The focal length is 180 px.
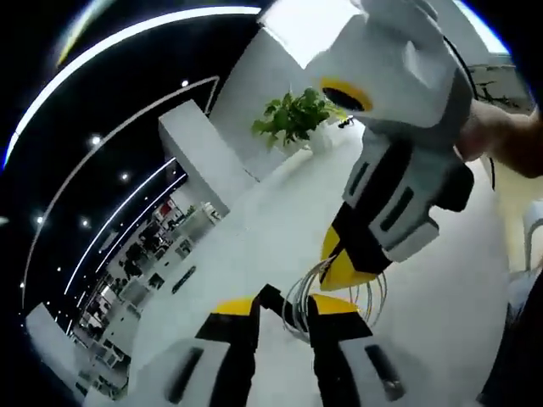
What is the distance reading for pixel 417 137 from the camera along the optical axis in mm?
62

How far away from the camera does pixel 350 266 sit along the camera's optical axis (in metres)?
0.106

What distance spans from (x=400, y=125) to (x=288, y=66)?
258.5 centimetres

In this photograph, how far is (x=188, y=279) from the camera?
56.3 cm

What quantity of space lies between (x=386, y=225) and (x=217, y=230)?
870 millimetres

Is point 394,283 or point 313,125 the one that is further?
point 313,125

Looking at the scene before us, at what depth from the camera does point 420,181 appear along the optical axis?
7.0cm

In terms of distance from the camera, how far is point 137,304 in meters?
1.547

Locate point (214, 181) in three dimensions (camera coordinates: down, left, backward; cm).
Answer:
(-51.4, 99.9, -257.9)

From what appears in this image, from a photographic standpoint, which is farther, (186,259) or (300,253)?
(186,259)

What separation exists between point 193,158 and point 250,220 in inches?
90.85

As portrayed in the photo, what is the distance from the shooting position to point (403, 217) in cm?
7.8

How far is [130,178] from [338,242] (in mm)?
4665

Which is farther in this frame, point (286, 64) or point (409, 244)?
point (286, 64)

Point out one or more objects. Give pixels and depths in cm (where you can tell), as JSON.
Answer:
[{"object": "potted plant", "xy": [297, 119], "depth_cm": 69.4}, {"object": "coil", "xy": [299, 307]}]

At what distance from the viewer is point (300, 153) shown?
114.2 cm

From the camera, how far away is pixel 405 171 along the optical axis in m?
0.081

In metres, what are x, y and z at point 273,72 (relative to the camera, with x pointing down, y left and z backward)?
(-2.025, 0.087, -1.961)
